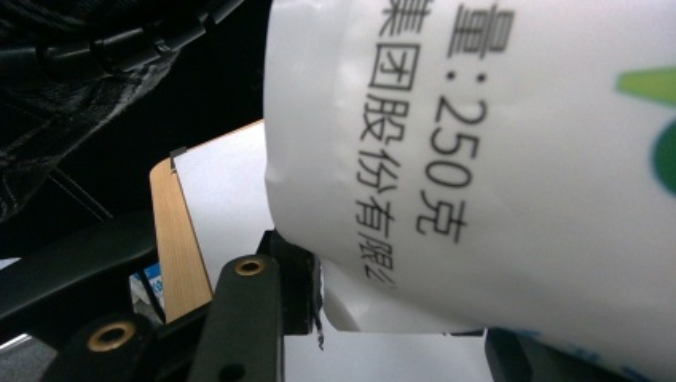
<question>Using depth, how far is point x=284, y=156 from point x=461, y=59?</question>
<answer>around 0.038 m</answer>
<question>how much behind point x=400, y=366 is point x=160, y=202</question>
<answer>around 0.194 m</answer>
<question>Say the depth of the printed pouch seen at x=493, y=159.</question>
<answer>around 0.049 m</answer>
